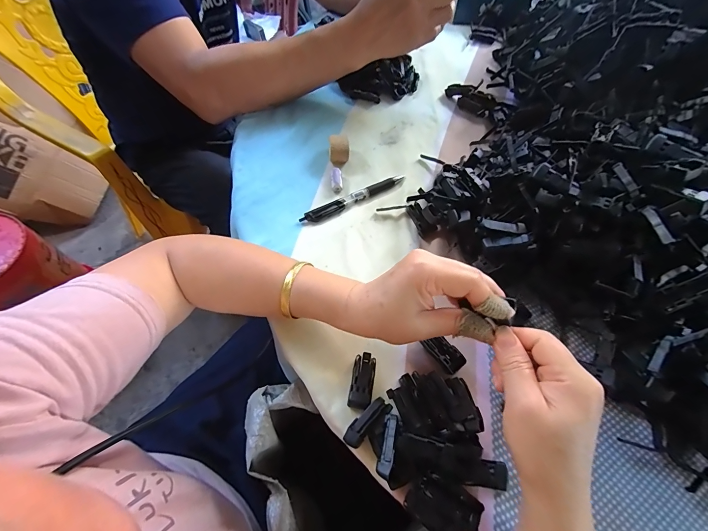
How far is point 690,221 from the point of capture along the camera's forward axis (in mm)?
300

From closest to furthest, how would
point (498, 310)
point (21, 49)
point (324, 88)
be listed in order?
point (498, 310) → point (324, 88) → point (21, 49)

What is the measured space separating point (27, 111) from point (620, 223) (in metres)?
1.184

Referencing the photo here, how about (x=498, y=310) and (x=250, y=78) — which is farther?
(x=250, y=78)

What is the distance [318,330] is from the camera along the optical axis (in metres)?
0.322

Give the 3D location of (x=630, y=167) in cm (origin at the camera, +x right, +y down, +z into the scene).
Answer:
(26.7, -9.5, 31.3)

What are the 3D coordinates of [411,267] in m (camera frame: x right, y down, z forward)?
(0.041, 0.001, 0.233)

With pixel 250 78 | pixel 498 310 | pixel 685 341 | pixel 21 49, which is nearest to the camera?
pixel 498 310

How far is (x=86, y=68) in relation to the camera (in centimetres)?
69.6

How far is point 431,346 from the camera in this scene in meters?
0.306

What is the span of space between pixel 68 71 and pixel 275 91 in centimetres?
91.8

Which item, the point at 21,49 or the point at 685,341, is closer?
the point at 685,341

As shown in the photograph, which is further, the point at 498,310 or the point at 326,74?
the point at 326,74

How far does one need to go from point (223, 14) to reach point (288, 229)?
1.877 feet

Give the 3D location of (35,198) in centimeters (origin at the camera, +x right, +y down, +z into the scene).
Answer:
(-125.3, -26.6, 127.4)

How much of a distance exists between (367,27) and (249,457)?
0.585 m

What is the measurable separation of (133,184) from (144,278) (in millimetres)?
699

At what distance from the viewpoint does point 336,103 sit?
0.496 meters

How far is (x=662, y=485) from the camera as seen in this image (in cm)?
28.0

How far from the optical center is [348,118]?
0.483 metres

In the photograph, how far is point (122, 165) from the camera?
786mm

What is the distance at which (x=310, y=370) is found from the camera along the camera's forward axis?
0.310 m

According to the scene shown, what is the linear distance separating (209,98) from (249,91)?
6.3 cm
